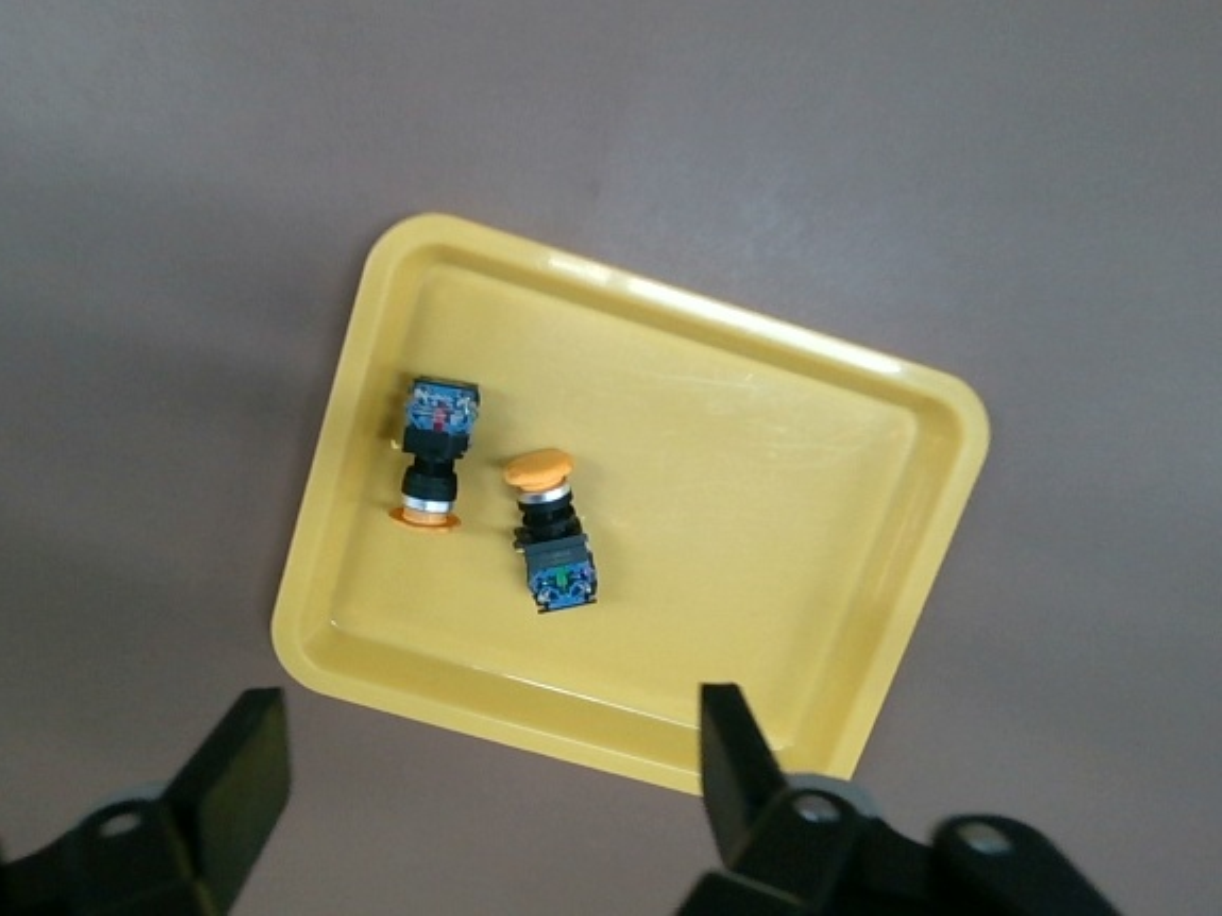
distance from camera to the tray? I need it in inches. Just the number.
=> 17.9
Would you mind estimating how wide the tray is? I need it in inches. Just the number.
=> 13.1
